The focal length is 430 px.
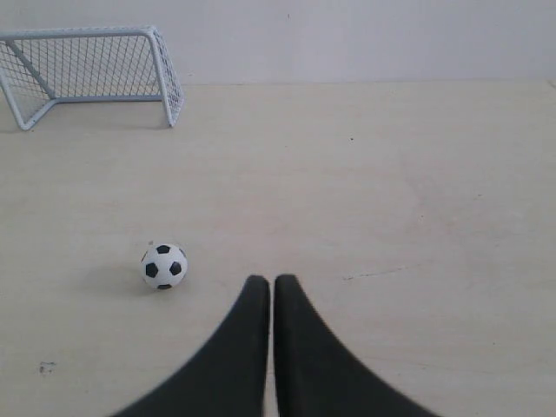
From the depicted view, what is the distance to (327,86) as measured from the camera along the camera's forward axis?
26.28 inches

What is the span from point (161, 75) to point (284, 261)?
29.7cm

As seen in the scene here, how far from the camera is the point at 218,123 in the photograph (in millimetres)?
578

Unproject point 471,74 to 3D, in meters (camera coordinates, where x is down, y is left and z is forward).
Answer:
(-0.174, -0.290, 0.644)

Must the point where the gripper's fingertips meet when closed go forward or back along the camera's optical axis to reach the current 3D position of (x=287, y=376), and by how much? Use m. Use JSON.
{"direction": "back", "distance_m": 0.046}

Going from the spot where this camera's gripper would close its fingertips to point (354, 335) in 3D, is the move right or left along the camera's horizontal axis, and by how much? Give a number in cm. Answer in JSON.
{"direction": "right", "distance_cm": 5.5}

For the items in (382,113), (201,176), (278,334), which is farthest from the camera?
(382,113)

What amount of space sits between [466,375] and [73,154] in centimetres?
47.5

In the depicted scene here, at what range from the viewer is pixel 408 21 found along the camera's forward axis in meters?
0.605

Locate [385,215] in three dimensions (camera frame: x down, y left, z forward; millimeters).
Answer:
(24, -103, 406)

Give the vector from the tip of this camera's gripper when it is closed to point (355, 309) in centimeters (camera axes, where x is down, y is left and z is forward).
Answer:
(5.6, -5.9, 19.9)

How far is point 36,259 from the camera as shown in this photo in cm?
37.9

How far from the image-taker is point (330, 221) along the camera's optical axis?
403 mm

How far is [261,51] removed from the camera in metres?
0.645

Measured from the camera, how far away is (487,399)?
26.3 cm

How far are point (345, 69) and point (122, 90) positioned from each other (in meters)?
0.346

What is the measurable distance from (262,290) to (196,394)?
0.042 metres

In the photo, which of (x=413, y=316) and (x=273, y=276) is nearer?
(x=413, y=316)

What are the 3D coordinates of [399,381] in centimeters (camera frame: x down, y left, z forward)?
(12.1, -7.8, 27.4)

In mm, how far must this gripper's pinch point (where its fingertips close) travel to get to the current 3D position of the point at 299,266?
240

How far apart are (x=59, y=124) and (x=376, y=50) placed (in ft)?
1.514

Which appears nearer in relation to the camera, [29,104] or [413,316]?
[413,316]

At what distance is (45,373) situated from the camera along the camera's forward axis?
0.289 meters

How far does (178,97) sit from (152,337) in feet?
1.273

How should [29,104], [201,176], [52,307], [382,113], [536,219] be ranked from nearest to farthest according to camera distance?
[52,307]
[536,219]
[201,176]
[382,113]
[29,104]

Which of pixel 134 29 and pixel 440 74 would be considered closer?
pixel 134 29

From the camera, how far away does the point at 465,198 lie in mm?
423
